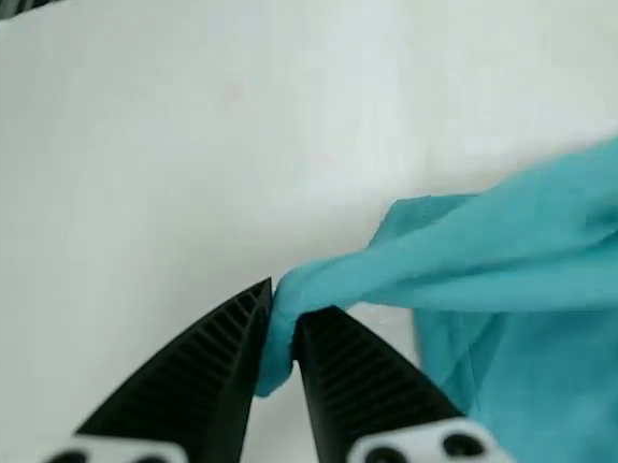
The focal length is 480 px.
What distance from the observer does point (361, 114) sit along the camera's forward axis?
27.7 cm

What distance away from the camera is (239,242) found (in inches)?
10.98

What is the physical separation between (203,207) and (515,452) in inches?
8.12

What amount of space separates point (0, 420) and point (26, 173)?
0.182 meters

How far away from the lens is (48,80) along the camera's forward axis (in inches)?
16.23

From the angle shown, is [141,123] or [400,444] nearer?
[400,444]

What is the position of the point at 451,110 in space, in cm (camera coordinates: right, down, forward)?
(7.6, -6.5, 25.8)

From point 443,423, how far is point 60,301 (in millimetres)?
302

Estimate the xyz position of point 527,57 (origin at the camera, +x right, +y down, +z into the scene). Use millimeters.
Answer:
(115, -92, 255)

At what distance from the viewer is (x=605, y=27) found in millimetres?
246

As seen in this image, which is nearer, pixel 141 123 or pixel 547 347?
pixel 547 347

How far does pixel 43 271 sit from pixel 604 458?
0.336 m

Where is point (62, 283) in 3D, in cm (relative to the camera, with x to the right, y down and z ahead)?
(-16.4, 3.4, 32.5)

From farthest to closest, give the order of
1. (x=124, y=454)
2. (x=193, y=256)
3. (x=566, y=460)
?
(x=193, y=256) > (x=566, y=460) > (x=124, y=454)

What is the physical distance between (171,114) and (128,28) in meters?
0.111

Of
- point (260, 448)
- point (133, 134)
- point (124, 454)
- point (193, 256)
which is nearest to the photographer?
point (124, 454)

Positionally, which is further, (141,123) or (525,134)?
(141,123)

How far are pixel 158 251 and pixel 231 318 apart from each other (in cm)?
19.9

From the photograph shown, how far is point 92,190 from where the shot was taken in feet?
1.128

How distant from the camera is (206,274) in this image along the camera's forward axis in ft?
0.920

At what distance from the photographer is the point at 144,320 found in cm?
28.8

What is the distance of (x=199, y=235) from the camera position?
0.959 ft

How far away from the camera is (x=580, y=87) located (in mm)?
238
